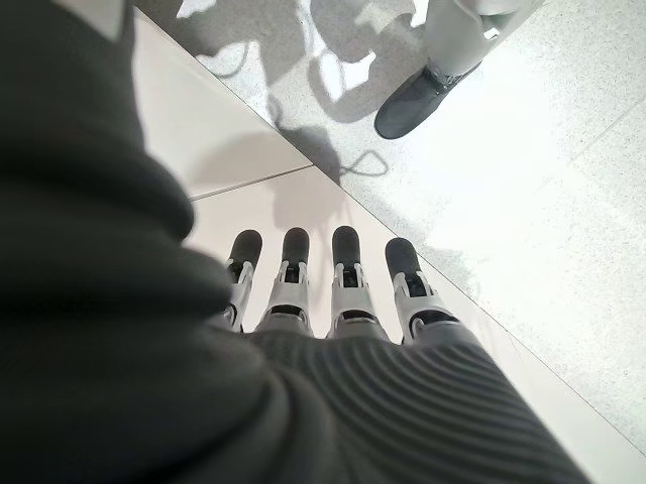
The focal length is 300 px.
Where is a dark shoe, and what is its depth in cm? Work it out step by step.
Position in the image: (416, 100)
Edge pixels: (407, 80), (436, 108)
Apparent size = √((436 − 407)² + (108 − 80)²) = 40 px
Actual size ≈ 6.3 cm
Depth = focal length × actual size / apparent size = 300 × 6.3 / 40 = 47.2 cm
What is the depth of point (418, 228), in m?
0.549
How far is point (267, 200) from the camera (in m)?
0.287
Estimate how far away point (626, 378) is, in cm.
49.3
